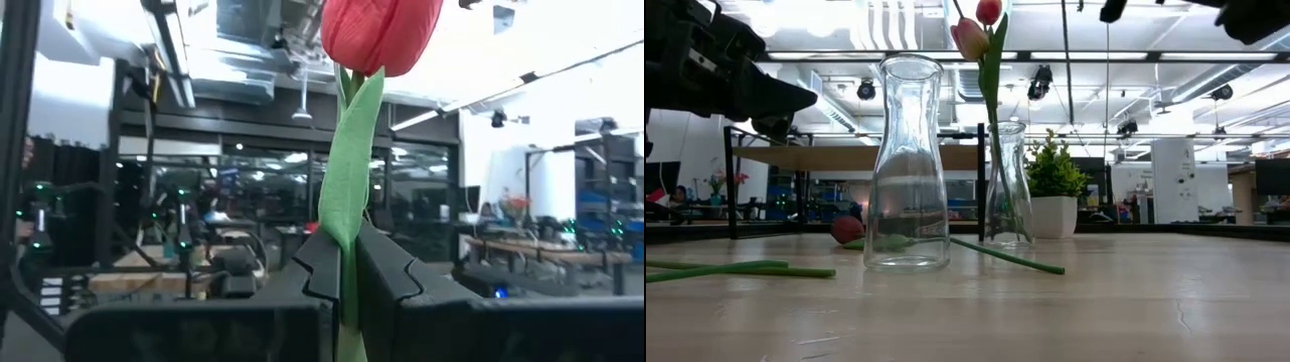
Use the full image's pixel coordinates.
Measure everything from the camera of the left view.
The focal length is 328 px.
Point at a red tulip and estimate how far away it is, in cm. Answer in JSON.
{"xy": [381, 29], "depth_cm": 9.7}
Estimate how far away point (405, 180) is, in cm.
518.8
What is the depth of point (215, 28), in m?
2.995
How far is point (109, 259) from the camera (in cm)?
163.7
